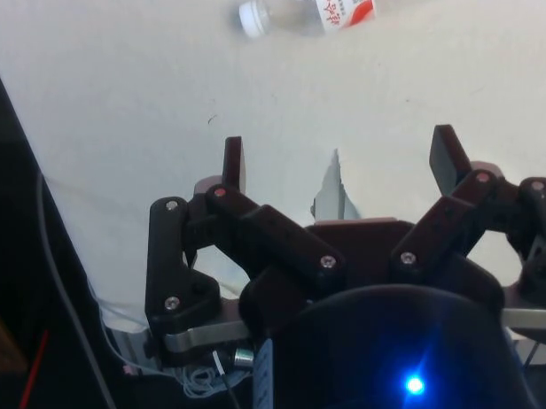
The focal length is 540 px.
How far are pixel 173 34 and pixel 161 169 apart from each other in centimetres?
18.3

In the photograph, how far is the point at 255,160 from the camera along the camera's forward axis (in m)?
0.677

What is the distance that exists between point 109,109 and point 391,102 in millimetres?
324

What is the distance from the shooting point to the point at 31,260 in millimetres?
1274

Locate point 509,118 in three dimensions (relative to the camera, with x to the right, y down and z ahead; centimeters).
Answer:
(27.5, -10.1, 63.6)

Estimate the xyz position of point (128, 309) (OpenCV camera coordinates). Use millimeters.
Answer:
(-235, 172, 881)

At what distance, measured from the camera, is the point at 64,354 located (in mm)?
1098

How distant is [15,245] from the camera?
4.344 ft

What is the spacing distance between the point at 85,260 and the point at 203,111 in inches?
12.85

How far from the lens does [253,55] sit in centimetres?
58.1

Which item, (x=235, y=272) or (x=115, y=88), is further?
(x=235, y=272)

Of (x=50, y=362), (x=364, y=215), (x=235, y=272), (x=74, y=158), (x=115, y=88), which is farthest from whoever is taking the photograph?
(x=50, y=362)

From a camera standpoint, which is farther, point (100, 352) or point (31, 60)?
point (100, 352)

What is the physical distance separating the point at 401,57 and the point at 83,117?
0.366 meters

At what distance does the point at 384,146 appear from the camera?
66.2 centimetres

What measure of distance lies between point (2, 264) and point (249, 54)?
0.993 m

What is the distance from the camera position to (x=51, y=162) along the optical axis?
67.8cm

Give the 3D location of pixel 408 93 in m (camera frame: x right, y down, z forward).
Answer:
(0.152, -0.125, 0.613)

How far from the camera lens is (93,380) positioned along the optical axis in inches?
41.89

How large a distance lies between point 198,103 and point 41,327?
0.754 metres

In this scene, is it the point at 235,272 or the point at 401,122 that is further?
the point at 235,272

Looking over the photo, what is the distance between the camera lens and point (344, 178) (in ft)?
2.248

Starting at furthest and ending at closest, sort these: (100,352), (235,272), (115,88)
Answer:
1. (100,352)
2. (235,272)
3. (115,88)
